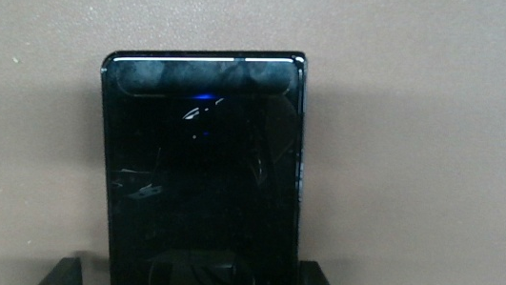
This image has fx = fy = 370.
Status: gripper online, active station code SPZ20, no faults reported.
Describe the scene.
A glossy black rectangular object with rounded corners sits against a plain greyish-beige surface. Its shiny face shows reflections and a small blue glow near the top. Dark parts, probably the gripper's, show at the bottom edge of the photo.
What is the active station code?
The active station code is SPZ20.
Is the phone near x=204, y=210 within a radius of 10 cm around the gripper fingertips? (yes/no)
Yes
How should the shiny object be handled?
Grip it gently by its sides with soft, even pressure, so that its glossy face isn't scratched and it doesn't slip.
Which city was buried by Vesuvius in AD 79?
Pompeii was buried by the eruption of Mount Vesuvius in AD 79, as was nearby Herculaneum.
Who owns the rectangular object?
I can't tell who owns it from the photo.
